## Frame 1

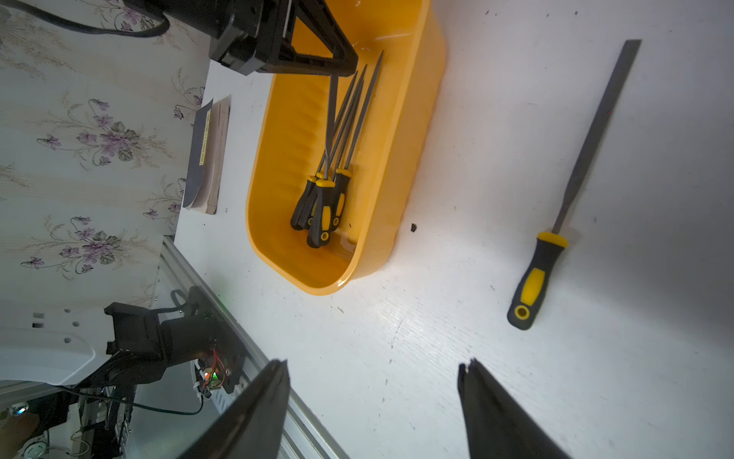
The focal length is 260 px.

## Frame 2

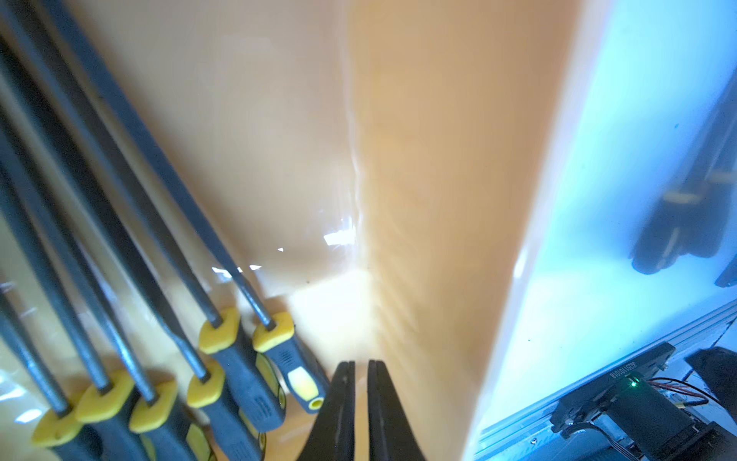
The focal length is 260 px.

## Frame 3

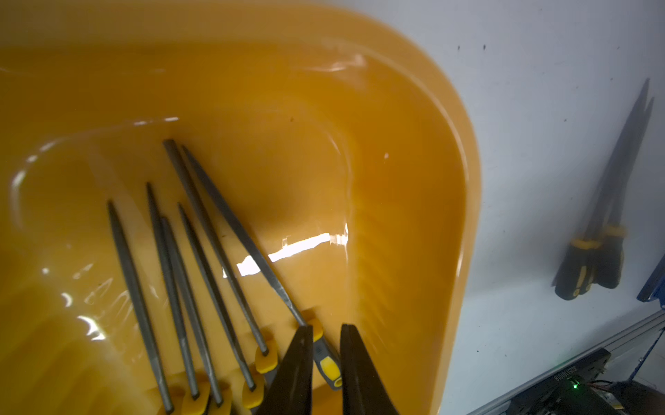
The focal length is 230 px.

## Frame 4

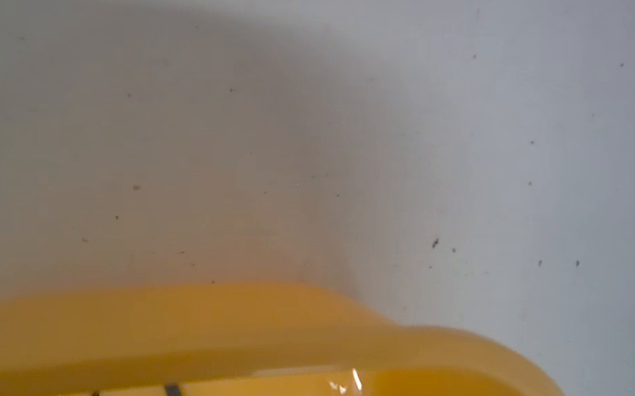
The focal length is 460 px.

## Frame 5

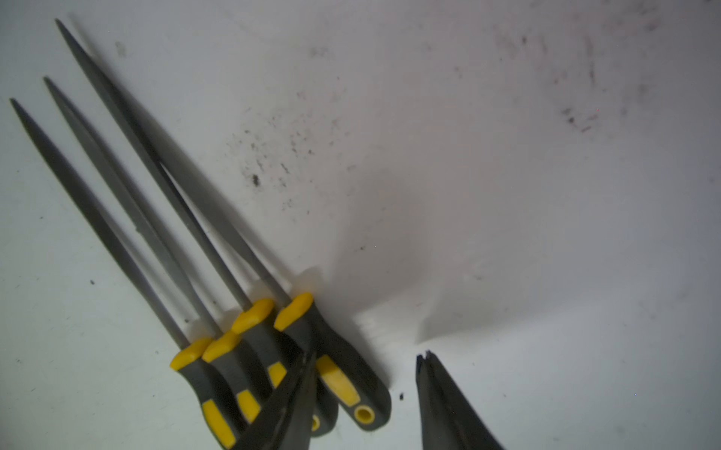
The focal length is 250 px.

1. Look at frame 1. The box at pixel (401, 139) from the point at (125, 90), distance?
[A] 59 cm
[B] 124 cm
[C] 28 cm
[A] 59 cm
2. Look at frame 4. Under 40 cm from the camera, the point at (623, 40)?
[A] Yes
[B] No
[A] Yes
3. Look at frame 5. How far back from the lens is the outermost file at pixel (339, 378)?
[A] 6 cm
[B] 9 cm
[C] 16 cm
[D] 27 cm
[B] 9 cm
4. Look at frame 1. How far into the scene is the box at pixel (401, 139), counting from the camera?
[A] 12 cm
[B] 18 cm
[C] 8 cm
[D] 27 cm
[B] 18 cm
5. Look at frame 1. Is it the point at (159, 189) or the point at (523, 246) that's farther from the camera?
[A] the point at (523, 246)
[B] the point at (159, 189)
[B] the point at (159, 189)
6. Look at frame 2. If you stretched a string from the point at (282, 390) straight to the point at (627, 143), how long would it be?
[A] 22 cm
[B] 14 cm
[A] 22 cm
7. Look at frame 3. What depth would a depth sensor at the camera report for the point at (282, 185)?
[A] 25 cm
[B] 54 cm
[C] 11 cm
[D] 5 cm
[C] 11 cm
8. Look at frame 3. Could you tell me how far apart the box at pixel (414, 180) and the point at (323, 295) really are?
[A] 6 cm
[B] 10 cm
[B] 10 cm
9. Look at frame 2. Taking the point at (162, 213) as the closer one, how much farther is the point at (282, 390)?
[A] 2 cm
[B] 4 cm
[B] 4 cm
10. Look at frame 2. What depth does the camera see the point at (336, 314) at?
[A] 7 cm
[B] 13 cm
[B] 13 cm
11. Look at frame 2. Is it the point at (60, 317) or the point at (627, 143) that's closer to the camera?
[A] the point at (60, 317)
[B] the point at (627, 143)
[A] the point at (60, 317)
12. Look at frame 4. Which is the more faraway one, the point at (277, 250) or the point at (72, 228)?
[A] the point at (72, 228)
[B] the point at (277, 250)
[B] the point at (277, 250)
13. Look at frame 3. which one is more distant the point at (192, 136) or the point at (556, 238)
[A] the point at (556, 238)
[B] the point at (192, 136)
[A] the point at (556, 238)
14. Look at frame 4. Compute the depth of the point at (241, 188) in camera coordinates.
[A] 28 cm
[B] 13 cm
[B] 13 cm
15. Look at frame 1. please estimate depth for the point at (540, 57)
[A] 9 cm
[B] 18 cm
[B] 18 cm
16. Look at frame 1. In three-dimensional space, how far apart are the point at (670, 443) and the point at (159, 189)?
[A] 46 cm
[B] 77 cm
[B] 77 cm
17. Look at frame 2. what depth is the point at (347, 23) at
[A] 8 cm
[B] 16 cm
[A] 8 cm
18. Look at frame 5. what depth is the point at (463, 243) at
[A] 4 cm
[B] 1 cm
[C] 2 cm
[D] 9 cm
[D] 9 cm
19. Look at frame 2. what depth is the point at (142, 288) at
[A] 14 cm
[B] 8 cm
[B] 8 cm
